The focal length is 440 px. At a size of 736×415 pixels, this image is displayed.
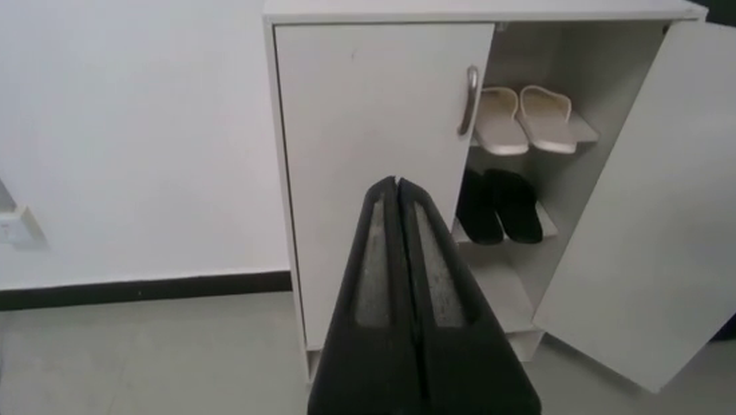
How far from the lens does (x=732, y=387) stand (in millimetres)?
951

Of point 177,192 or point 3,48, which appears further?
point 177,192

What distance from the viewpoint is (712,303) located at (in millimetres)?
630

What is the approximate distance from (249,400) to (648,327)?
738 millimetres

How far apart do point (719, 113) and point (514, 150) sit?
232 mm

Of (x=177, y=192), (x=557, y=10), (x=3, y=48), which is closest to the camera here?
(x=557, y=10)

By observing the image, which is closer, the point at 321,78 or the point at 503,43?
the point at 321,78

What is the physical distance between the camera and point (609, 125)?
629mm

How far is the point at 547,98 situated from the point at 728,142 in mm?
229

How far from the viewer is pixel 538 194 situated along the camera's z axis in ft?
2.780

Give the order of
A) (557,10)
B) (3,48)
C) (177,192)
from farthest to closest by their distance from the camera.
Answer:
(177,192) → (3,48) → (557,10)

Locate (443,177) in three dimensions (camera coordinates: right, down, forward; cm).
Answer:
(9.9, -3.9, 57.6)

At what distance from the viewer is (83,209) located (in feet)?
2.755

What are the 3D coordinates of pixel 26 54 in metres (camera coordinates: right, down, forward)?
(-0.519, -0.233, 0.650)

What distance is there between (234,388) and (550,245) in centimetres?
68.4

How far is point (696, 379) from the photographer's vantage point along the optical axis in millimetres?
957

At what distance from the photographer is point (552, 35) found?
2.479 feet

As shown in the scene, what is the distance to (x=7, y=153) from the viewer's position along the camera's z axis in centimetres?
74.5

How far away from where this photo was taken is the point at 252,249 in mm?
968

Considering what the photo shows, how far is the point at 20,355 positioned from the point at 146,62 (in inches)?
28.02

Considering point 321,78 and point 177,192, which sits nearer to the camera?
point 321,78

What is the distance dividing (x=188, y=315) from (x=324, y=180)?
643 mm

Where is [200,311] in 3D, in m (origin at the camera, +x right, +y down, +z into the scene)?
(-0.390, 0.241, 1.000)
